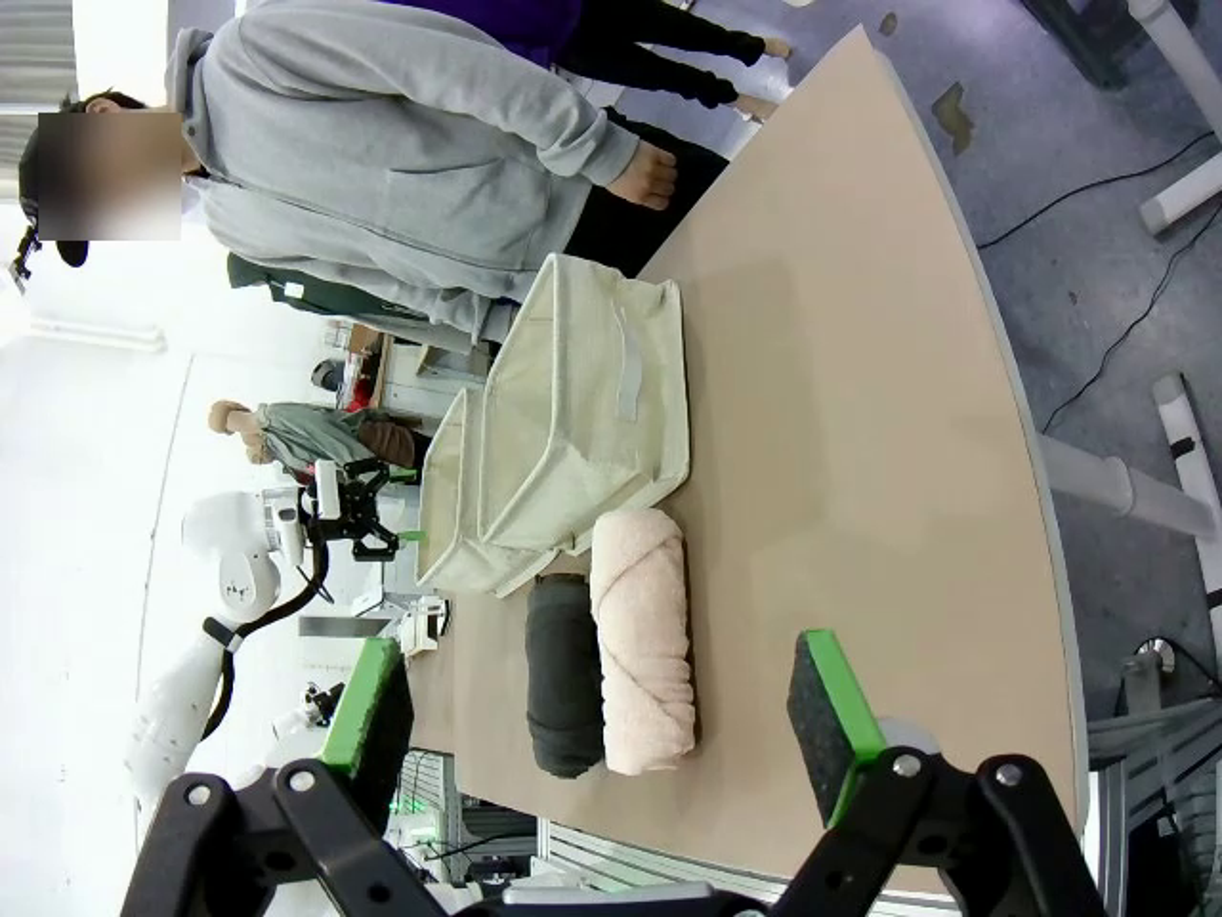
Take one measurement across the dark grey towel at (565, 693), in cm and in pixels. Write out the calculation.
Actual span ~ 21.2 cm
Edge pixels: (565, 574), (565, 778)
Span in pixels = 778 - 574 = 204 px
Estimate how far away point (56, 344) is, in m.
4.380
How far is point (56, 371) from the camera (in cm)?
429.7
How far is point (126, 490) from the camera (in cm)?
426.6
